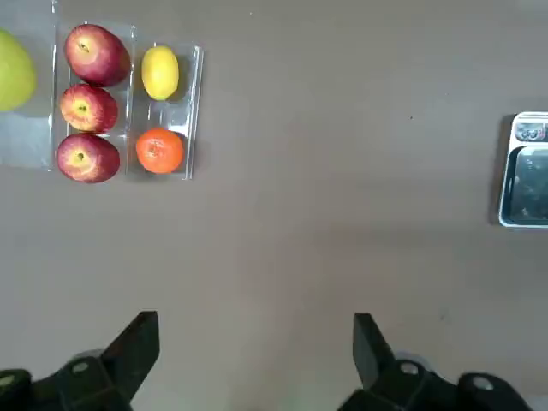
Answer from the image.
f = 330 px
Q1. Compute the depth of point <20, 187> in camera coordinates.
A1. About 63.6 cm.

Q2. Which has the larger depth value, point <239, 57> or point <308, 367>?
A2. Point <308, 367>.

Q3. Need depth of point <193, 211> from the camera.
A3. About 63.7 cm.

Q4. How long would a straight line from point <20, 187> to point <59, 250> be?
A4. About 13.9 cm.

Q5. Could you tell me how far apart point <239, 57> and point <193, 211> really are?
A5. About 29.3 cm.

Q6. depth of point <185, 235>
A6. About 64.5 cm.

